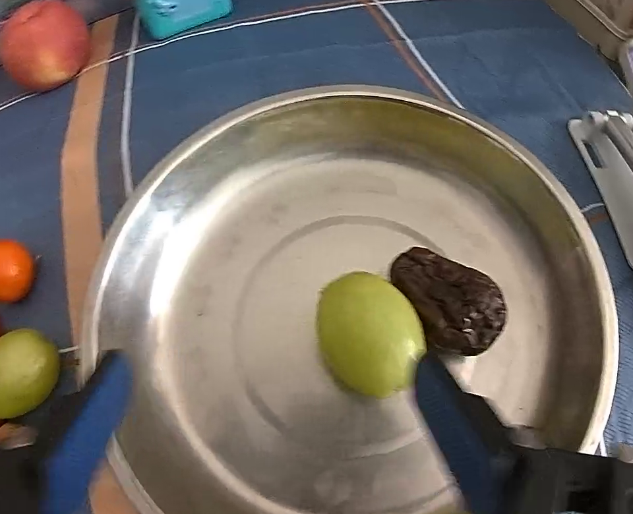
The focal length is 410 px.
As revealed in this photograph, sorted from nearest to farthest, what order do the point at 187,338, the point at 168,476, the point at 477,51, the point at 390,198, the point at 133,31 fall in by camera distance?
the point at 168,476 → the point at 187,338 → the point at 390,198 → the point at 477,51 → the point at 133,31

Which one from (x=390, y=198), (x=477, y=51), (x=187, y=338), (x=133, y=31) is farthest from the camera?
(x=133, y=31)

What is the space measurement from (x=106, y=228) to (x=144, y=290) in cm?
5.2

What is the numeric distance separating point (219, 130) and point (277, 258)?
6.8 centimetres

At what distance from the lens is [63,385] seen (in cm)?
16.4

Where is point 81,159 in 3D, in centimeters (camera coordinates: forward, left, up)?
(21.0, 14.1, 5.9)

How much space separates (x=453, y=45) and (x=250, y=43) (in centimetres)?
14.6

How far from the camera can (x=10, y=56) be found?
0.208 meters

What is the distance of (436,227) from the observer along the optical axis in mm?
194

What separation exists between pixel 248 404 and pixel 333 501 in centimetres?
5.6

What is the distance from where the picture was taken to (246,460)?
0.153m

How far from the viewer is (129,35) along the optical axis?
0.888 ft

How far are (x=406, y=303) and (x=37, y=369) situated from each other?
16.2 centimetres

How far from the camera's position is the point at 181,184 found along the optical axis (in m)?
0.181

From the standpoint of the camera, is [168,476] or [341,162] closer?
[168,476]

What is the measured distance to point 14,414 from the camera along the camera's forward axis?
0.458 feet

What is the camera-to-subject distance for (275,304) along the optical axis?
0.182 meters

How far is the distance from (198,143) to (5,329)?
15.1cm

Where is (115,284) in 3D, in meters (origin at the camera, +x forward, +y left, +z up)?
(0.158, 0.086, -0.012)

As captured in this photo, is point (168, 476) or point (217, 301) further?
point (217, 301)

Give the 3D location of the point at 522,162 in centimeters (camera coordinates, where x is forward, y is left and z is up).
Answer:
(17.4, -10.0, 4.4)

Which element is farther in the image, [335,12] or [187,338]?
[335,12]

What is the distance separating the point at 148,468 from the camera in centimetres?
13.1
